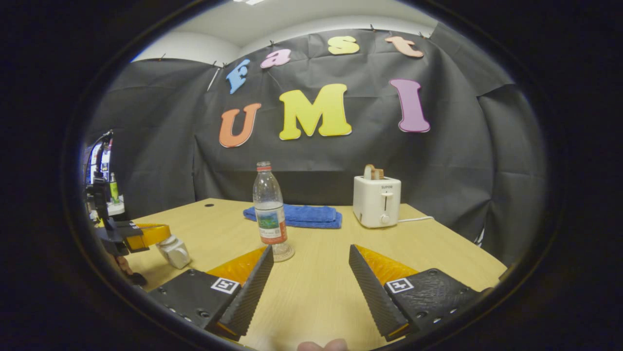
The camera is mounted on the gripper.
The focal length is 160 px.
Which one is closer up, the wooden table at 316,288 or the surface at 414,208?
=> the wooden table at 316,288
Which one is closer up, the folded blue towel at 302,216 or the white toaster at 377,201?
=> the white toaster
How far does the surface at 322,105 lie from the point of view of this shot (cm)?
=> 68.7 centimetres
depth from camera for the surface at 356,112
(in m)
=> 0.648 metres
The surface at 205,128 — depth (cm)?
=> 92.1 centimetres
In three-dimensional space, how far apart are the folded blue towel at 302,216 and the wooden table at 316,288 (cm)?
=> 31.5 centimetres
